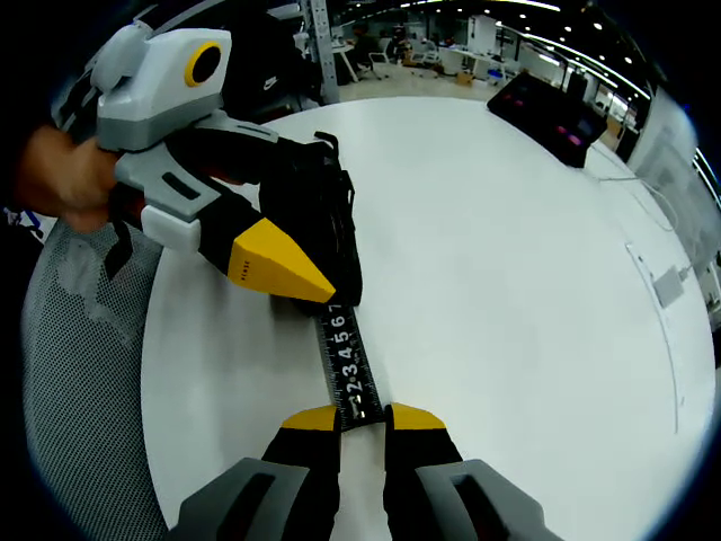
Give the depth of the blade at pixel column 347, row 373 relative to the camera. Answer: Approximately 0.122 m.
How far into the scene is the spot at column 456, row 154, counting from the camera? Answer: Approximately 0.243 m.
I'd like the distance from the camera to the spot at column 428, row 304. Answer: Approximately 0.154 m.
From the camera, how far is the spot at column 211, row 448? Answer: Approximately 0.115 m.
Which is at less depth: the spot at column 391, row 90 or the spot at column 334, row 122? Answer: The spot at column 334, row 122.
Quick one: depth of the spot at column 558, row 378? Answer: Approximately 0.114 m.
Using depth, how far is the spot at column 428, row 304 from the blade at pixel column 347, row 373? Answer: Approximately 0.070 m.
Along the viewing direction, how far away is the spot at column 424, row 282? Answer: Approximately 0.163 m.
